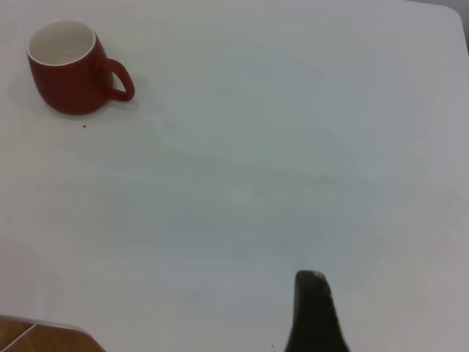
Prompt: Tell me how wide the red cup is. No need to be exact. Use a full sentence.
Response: The real width of the red cup is roughly 9 centimetres.

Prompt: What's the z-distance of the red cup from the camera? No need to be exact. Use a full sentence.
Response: The camera sees the red cup at a depth of 52 centimetres.

